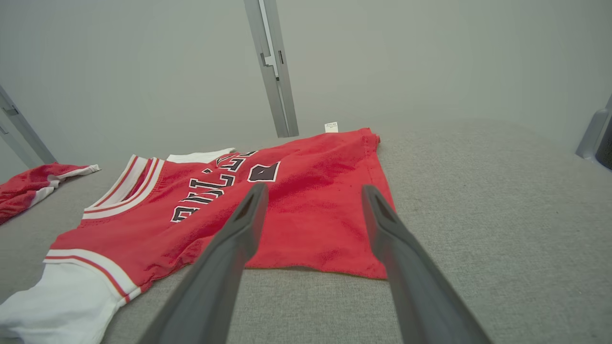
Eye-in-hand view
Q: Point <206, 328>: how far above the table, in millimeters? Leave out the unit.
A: 138
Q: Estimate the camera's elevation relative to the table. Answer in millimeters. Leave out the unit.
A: 195
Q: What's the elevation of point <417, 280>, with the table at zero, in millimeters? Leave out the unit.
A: 132
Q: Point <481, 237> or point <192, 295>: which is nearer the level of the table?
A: point <481, 237>
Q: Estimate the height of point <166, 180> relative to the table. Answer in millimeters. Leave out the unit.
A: 20
